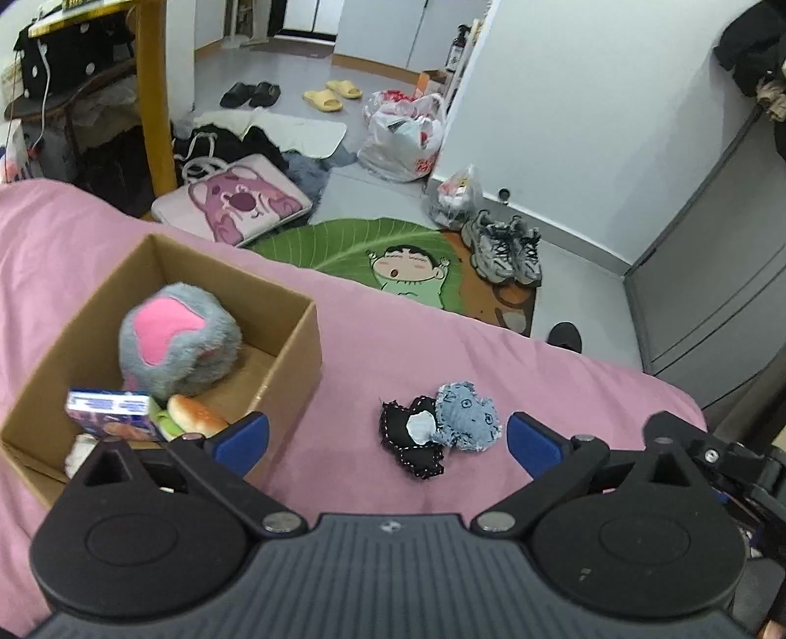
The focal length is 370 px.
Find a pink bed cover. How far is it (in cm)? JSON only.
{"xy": [403, 334], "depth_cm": 34.4}
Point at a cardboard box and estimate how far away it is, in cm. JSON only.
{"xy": [290, 344], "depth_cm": 20.2}
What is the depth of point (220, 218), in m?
0.841
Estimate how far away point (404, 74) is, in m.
1.868
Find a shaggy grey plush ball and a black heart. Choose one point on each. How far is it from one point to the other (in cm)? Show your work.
Shaggy grey plush ball: pixel (182, 339), depth ≈ 21.0 cm
Black heart: pixel (410, 450), depth ≈ 27.5 cm
Offset in the image plane ≈ 17.5 cm
Depth offset = 27.5 - 21.0 = 6.5 cm
Distance = sqrt(offset in the image plane^2 + depth offset^2) = sqrt(17.5^2 + 6.5^2) = 18.7 cm
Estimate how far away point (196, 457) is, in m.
0.079
